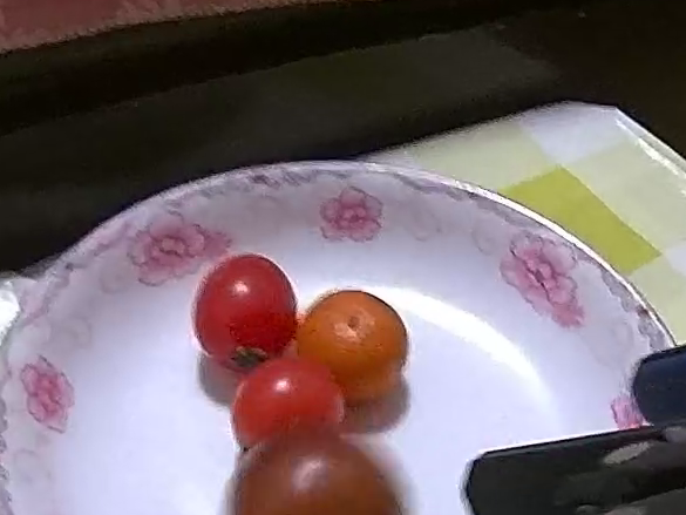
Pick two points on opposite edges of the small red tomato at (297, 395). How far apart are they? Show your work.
Real span ~ 2.8 cm
Edges: (231, 409), (341, 387)
Span in the image = sqrt((341 - 231)**2 + (409 - 387)**2) = 112 px
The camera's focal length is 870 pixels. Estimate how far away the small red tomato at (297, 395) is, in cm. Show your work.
Distance from the camera = focal length * real span / span in the image = 870 * 2.8 / 112 = 21.8 cm
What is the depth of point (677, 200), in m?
0.31
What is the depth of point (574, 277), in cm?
24.5
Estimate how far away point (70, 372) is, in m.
0.23
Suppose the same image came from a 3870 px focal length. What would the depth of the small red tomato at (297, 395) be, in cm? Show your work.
Distance from the camera = focal length * real span / span in the image = 3870 * 2.8 / 112 = 96.8 cm
